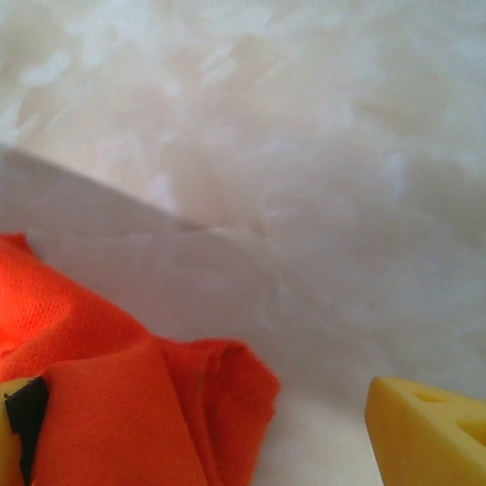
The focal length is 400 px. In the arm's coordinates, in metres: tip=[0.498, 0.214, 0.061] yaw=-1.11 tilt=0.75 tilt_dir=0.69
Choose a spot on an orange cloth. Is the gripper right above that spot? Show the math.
Orange cloth: pixel (147, 409)
Going straight down, the gripper lands at: (220, 391)
Error right in the image ≈ -0.011 m
Error up in the image ≈ -0.002 m
Image right, in the arm's axes = (cos(yaw), sin(yaw)) = (cos(-1.11), sin(-1.11)) = (0.445, -0.896)
Image up, in the arm's axes = (-sin(yaw), cos(yaw)) = (0.896, 0.445)
Move = error right · image right + error up · image up = -0.011 · (0.445, -0.896) + (-0.002) · (0.896, 0.445) = (-0.007, 0.009) m
Goal = tip + move = (0.498, 0.214) + (-0.007, 0.009) = (0.491, 0.223) m
Length of the move = √((-0.007)² + 0.009²) = 0.011 m
Lined up (within 0.02 m)? 0.011 < 0.02, so yes
